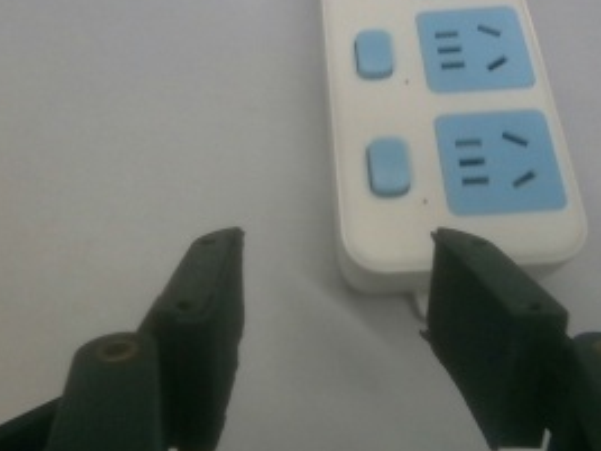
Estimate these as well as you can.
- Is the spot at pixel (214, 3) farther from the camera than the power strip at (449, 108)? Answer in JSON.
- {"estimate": true}
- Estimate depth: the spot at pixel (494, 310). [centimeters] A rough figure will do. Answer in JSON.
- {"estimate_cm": 7}
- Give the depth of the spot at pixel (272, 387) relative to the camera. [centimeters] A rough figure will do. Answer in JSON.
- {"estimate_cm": 15}
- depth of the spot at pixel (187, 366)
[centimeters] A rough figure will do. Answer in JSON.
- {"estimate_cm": 7}
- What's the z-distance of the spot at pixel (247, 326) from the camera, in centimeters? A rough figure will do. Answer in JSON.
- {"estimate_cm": 16}
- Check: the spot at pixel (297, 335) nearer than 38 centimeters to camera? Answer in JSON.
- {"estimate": true}
